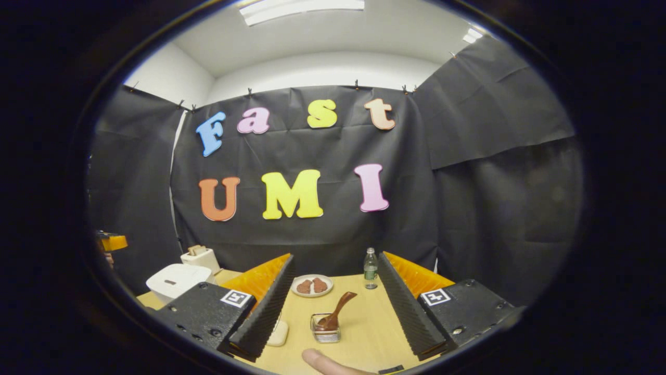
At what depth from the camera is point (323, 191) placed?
3.074ft

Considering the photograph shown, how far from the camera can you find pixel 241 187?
890 millimetres

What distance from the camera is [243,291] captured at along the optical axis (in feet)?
0.241

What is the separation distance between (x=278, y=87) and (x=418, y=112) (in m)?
1.066

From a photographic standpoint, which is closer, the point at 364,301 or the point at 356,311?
the point at 356,311

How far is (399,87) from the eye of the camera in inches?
42.79

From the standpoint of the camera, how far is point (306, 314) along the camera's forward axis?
44.9cm

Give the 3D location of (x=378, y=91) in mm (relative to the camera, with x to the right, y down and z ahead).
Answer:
(336, -879, 1051)

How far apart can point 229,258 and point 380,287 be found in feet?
2.927

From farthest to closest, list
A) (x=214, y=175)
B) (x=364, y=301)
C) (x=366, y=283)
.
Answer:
(x=214, y=175) > (x=366, y=283) > (x=364, y=301)

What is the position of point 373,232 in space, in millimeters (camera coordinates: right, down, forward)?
(217, 271, 910)

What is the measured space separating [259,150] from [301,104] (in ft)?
1.513

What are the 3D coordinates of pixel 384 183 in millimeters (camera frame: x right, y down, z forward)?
(281, -47, 929)

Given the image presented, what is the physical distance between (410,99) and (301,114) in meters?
0.864

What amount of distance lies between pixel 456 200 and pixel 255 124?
1.350 metres

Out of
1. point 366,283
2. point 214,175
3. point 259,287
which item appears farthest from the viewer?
point 214,175

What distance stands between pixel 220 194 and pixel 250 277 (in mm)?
1004

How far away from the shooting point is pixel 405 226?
91.6 centimetres

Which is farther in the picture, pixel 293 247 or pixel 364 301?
pixel 293 247

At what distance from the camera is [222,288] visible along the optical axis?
63 mm

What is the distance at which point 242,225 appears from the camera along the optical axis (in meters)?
0.862

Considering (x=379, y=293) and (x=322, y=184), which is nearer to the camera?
(x=379, y=293)

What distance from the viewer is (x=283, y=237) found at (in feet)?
2.899
